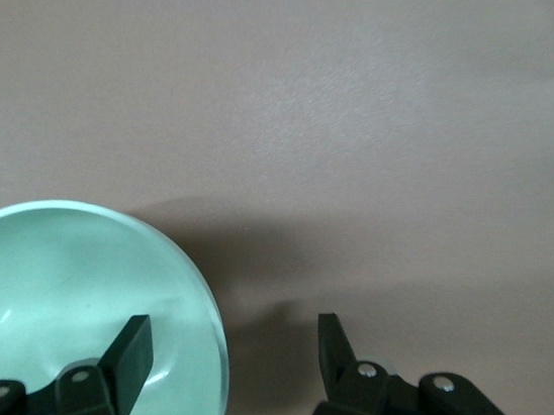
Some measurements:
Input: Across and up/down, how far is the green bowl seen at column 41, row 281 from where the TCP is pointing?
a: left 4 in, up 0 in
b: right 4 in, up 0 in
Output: a
